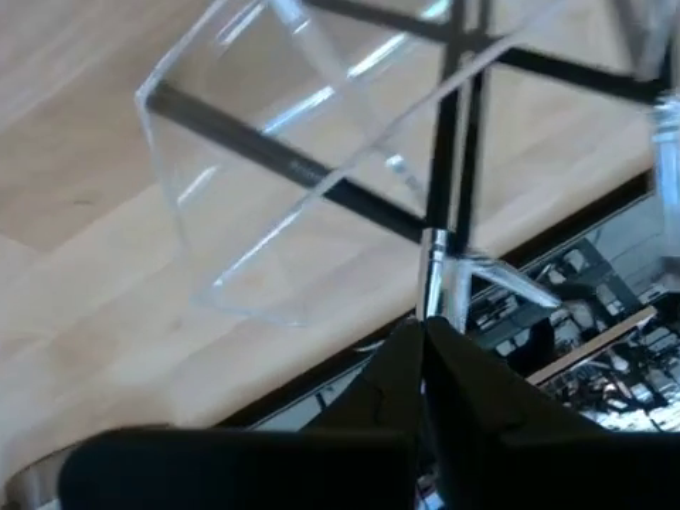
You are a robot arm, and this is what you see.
Along the viewing direction, how far away is point 193,41?
13.9 centimeters
Along the viewing direction, how far away is point 19,82?
12.9 centimeters
Along the viewing direction, how far away is point 346,104?
18.6 centimeters
Along the viewing direction, how far away is point 557,211?
40.3 centimeters
Along the viewing direction, how far away is point 259,182?
20.4 centimeters
Along the viewing direction, how far away is point 516,139?
26.5 centimeters
